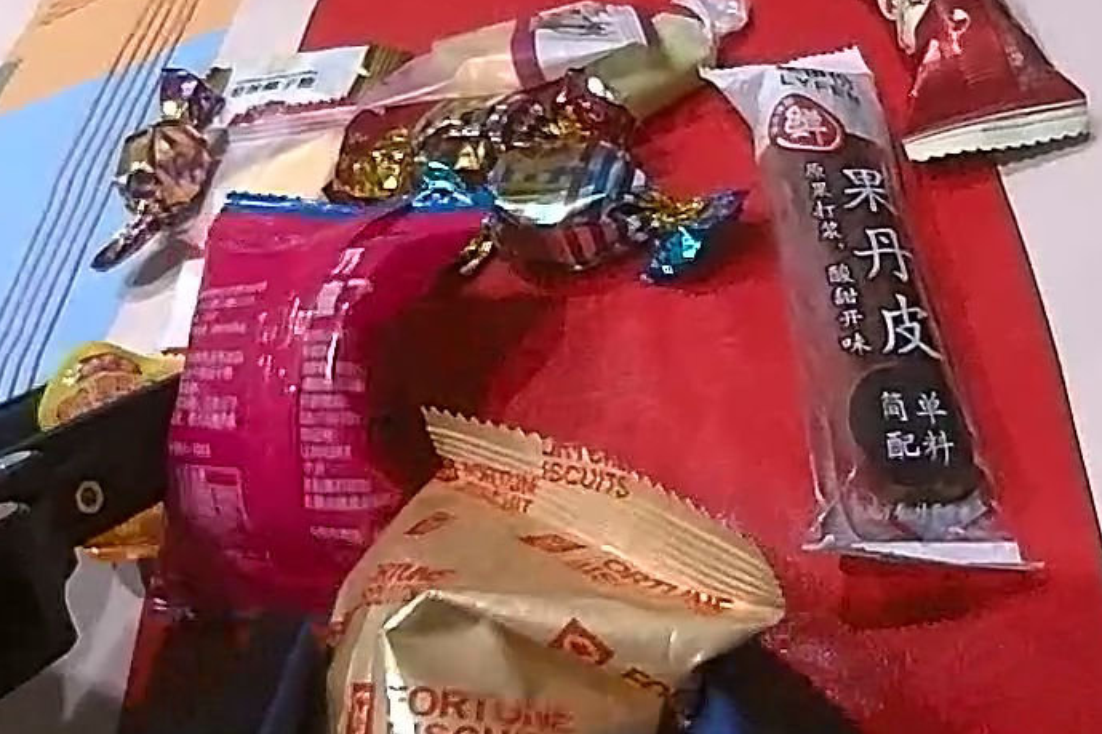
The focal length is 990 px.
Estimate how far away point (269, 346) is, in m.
0.148
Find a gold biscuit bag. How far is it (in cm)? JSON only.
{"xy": [528, 611], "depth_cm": 9.9}
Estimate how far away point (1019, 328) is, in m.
0.136
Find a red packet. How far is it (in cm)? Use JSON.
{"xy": [981, 85], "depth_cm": 14.8}
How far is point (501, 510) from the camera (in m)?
0.115
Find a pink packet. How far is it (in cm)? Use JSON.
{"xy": [280, 490], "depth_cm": 14.0}
